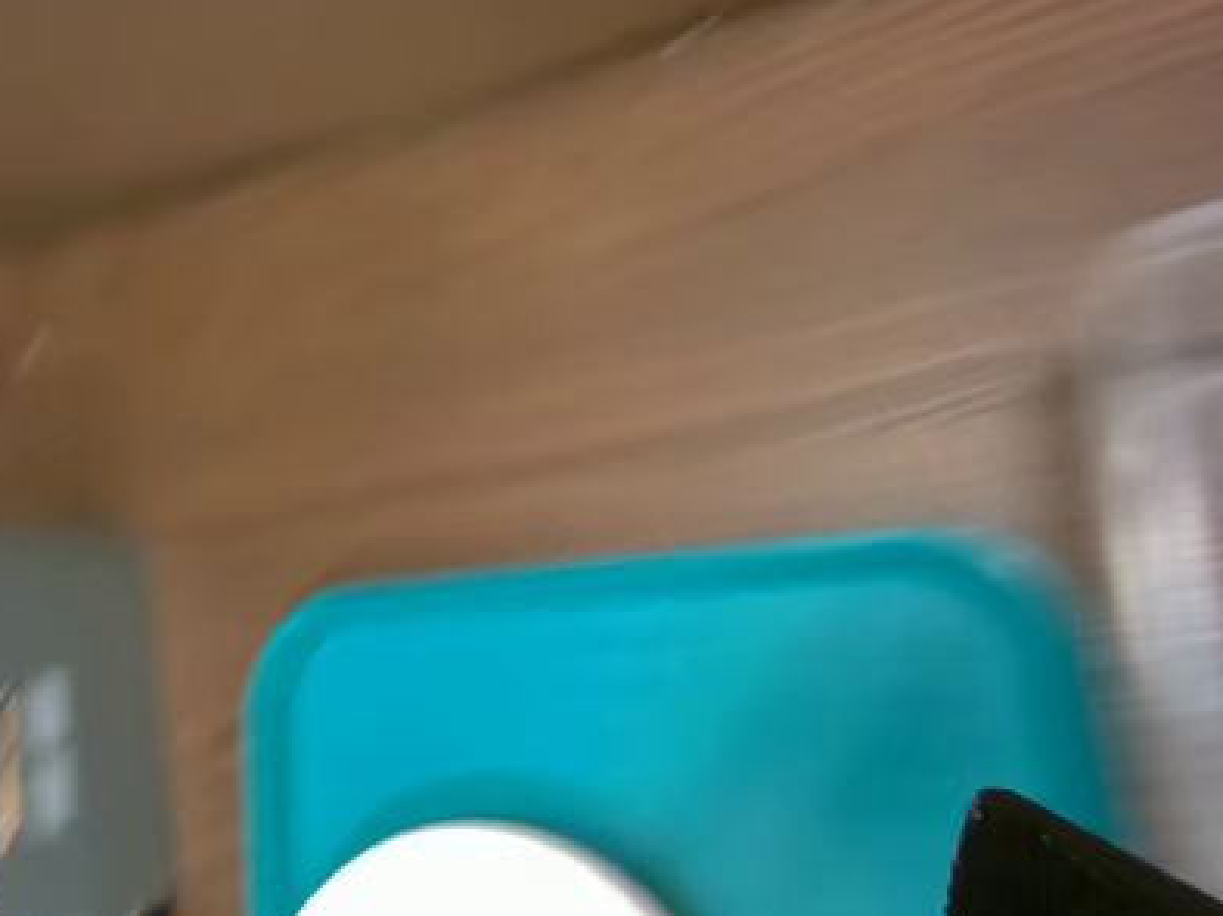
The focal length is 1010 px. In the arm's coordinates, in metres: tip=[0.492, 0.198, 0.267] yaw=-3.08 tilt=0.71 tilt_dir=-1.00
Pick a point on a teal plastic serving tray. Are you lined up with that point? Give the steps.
Teal plastic serving tray: pixel (740, 712)
Spot straight below the gripper: (778, 708)
Error right in the image ~ -0.013 m
Error up in the image ~ -0.001 m
Image right, in the arm's axes = (cos(yaw), sin(yaw)) = (cos(-3.08), sin(-3.08)) = (-0.998, -0.062)
Image up, in the arm's axes = (-sin(yaw), cos(yaw)) = (0.062, -0.998)
Move = error right * image right + error up * image up = -0.013 * (-0.998, -0.062) + (-0.001) * (0.062, -0.998) = (0.013, 0.002) m
Target = tip + move = (0.492, 0.198) + (0.013, 0.002) = (0.505, 0.200) m
Length of the move = sqrt(0.013**2 + 0.002**2) = 0.013 m
Lined up (within 0.02 m)? 0.013 < 0.02, so yes
